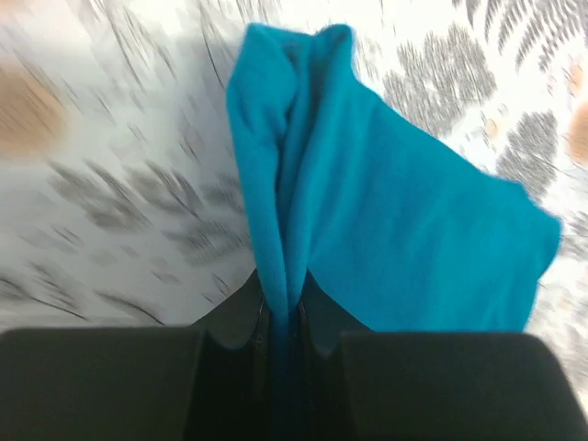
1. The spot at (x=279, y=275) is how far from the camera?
10.7 centimeters.
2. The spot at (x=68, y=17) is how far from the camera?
10.9 centimeters.
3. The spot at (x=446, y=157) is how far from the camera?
18.4 centimeters.
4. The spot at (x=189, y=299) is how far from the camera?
14.5 centimeters.
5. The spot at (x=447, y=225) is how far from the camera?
18.8 centimeters.
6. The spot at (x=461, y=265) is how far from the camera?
19.9 centimeters.
